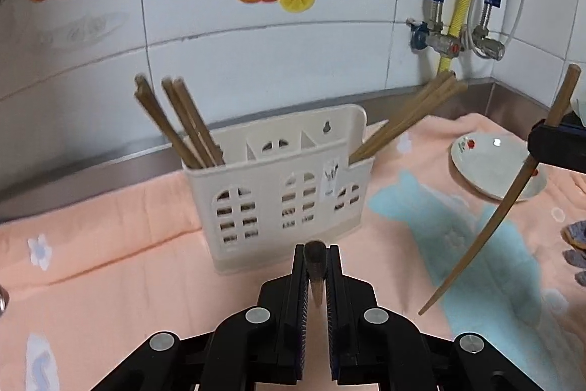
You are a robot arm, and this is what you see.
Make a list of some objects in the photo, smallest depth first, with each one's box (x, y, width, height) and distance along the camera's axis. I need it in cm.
white plastic utensil holder: [186, 105, 187, 168], 27.7 cm
white plate: [451, 132, 96, 69], 50.4 cm

